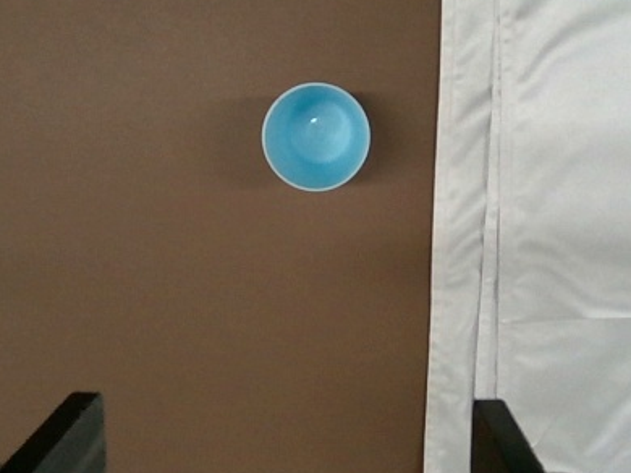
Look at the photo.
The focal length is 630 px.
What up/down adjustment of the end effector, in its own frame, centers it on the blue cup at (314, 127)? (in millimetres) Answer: 83 millimetres up
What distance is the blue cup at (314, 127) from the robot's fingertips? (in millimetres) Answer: ~372 millimetres
